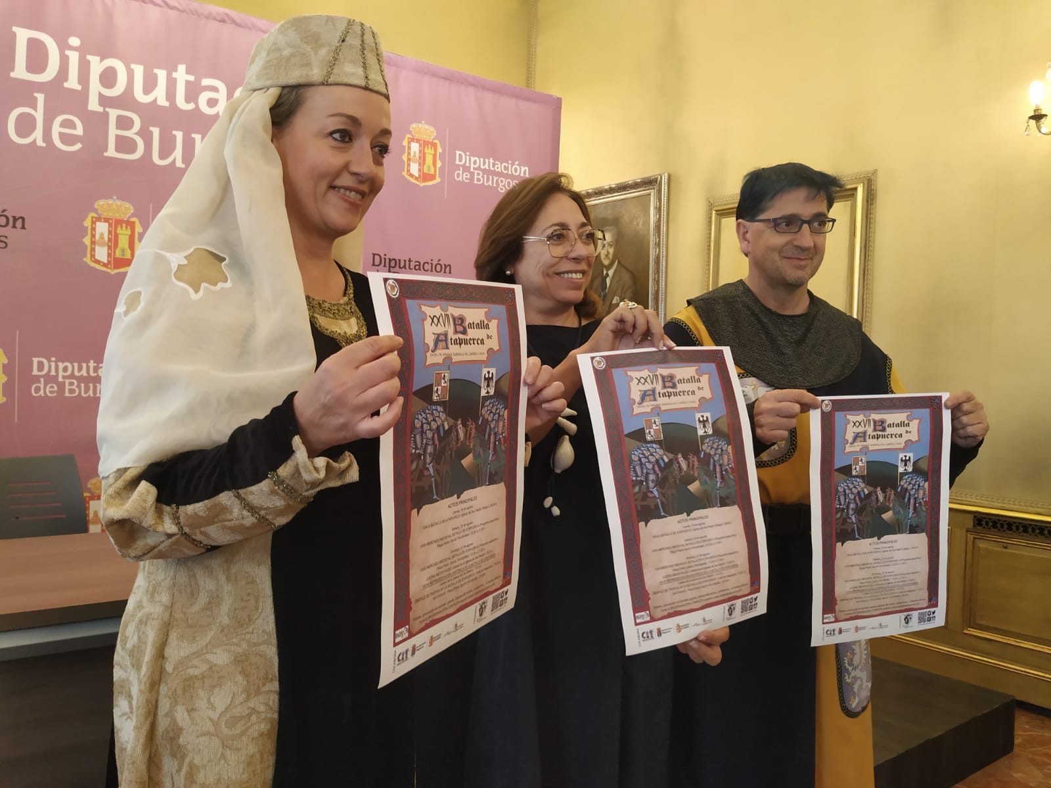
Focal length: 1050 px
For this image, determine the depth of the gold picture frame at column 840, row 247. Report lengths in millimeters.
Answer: 3909 millimeters, roughly.
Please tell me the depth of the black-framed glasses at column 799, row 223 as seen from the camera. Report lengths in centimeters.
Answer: Roughly 171.2 centimeters from the viewpoint.
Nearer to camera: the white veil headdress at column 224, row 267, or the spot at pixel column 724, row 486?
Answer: The white veil headdress at column 224, row 267 is nearer.
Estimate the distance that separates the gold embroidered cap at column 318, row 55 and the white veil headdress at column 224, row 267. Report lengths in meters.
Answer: About 0.277 meters apart.
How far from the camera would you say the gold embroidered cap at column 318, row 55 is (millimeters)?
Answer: Maybe 1234 millimeters.
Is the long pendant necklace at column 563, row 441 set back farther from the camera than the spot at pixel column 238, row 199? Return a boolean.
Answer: True
